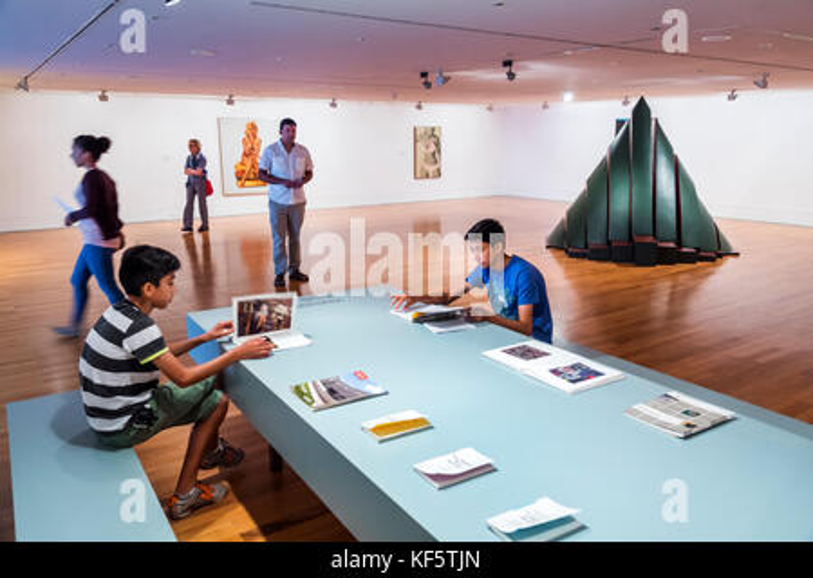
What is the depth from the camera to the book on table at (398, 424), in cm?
186.7
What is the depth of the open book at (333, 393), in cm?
216.2
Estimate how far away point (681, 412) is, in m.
1.926
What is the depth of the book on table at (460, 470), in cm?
162.6
